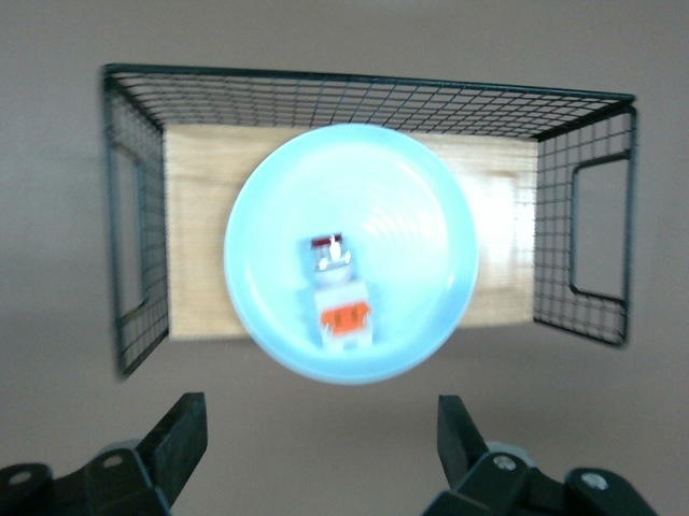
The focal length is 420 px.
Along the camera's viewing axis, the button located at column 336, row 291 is 28 cm out.
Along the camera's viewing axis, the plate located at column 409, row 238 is 32 cm out.
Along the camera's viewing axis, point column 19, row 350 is 43 cm out.
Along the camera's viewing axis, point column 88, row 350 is 44 cm out.
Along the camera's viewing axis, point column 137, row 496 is 9 cm out.
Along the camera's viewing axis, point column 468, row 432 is 12 cm out.
